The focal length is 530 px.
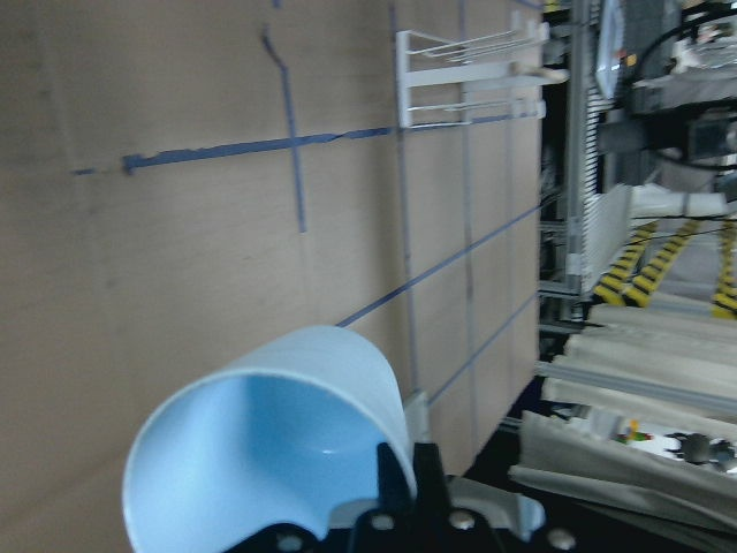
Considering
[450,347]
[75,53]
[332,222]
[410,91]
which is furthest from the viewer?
[450,347]

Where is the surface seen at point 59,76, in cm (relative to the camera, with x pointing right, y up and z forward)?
(-22.4, 14.2, 37.9)

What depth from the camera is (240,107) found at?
52.2 centimetres

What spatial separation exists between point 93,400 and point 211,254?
0.533 feet

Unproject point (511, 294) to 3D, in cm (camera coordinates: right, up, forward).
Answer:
(33.8, -4.5, 130.1)

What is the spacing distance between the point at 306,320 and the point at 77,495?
0.296m

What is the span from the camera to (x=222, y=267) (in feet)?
1.723

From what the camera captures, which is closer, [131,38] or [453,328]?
[131,38]

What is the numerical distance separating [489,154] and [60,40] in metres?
0.852

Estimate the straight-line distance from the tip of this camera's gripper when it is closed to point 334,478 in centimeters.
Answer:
4.6

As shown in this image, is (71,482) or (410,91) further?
(410,91)

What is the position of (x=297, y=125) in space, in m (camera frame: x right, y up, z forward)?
(-0.084, 0.169, 0.594)

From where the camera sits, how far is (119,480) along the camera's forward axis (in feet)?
1.490

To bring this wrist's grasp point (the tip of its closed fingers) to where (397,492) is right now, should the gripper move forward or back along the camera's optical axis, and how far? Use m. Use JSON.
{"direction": "back", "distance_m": 0.033}

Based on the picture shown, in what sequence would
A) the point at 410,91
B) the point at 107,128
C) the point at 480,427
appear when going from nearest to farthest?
the point at 107,128, the point at 410,91, the point at 480,427

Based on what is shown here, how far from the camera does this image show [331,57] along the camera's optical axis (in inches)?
24.83

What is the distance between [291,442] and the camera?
7.90 inches

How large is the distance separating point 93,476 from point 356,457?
33.6 centimetres

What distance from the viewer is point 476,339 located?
1127mm

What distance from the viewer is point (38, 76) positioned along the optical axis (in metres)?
0.367

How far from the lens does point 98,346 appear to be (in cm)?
42.6

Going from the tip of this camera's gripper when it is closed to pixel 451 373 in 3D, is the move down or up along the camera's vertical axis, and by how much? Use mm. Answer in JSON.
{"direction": "down", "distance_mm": 132}

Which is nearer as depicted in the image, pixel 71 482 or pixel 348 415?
pixel 348 415

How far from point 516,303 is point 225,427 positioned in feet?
4.031

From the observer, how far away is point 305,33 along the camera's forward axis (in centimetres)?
59.0

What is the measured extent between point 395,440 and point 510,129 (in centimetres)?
113.6

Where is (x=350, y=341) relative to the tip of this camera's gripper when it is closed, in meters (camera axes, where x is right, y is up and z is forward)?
(-0.020, 0.035, 0.028)
